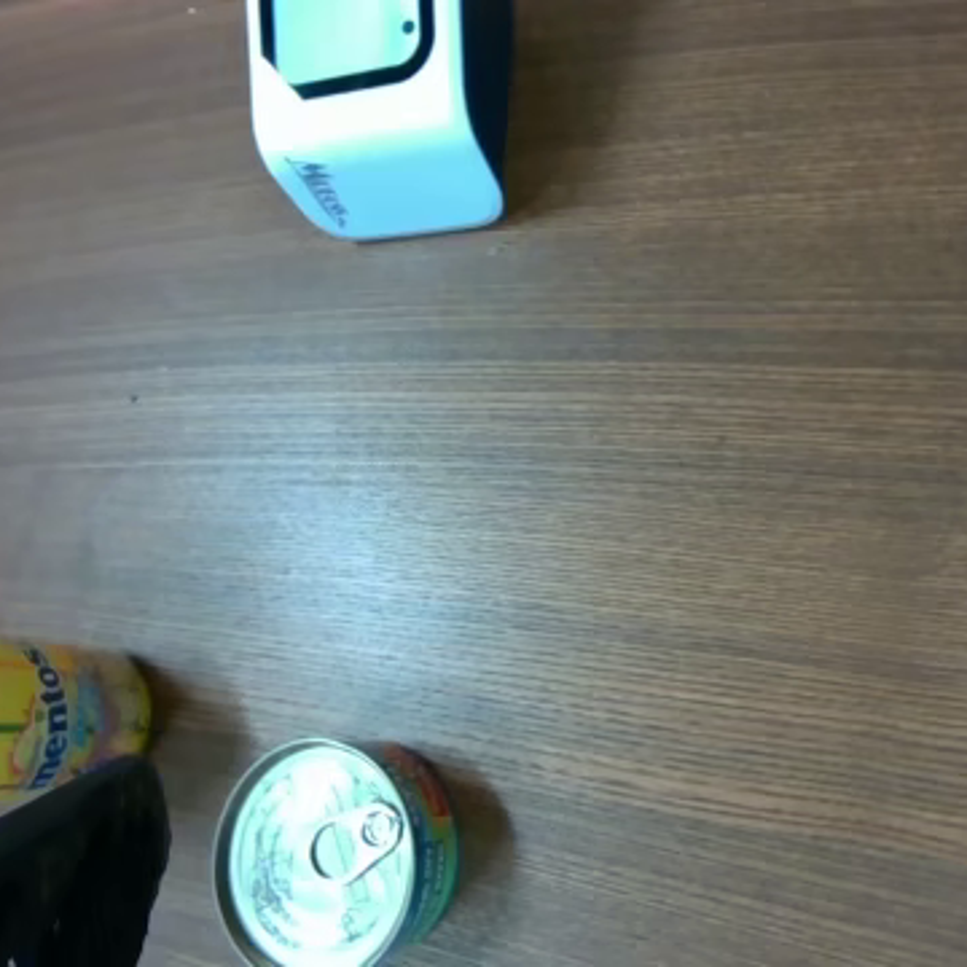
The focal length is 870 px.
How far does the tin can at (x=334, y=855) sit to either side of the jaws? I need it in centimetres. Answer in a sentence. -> In the left-right direction, the tin can at (x=334, y=855) is displaced from the claw by 8.1 cm left.
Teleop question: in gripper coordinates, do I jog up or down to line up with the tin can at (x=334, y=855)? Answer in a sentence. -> To aim directly at the tin can at (x=334, y=855), the end effector must shift, in its own frame, down.
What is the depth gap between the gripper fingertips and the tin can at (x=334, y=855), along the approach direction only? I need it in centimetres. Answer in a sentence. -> The approach depth from the fingertips to the tin can at (x=334, y=855) is about 12.9 cm.
